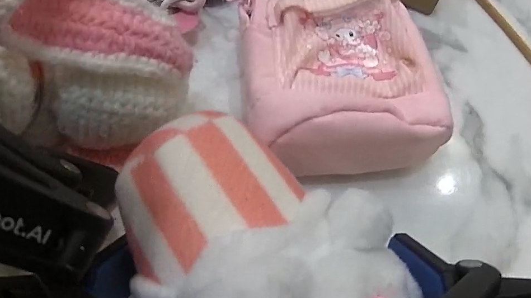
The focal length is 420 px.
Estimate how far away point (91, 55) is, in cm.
12.7
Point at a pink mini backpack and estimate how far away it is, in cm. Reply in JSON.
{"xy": [344, 77], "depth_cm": 19.6}
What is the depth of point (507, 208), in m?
0.22
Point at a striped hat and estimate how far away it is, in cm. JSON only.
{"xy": [221, 206], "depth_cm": 10.5}
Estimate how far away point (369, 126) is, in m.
0.18
